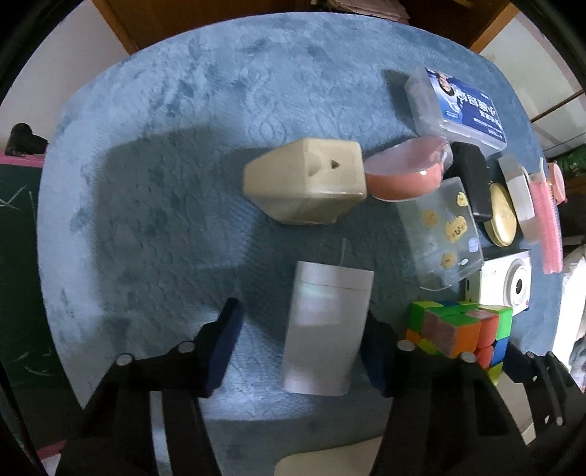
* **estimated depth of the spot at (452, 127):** 0.111 m
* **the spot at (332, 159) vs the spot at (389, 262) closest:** the spot at (332, 159)
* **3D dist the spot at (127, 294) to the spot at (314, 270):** 0.124 m
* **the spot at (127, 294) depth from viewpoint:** 0.117 m
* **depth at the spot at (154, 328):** 0.117 m
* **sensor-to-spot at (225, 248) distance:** 0.121 m
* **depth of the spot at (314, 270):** 0.088 m
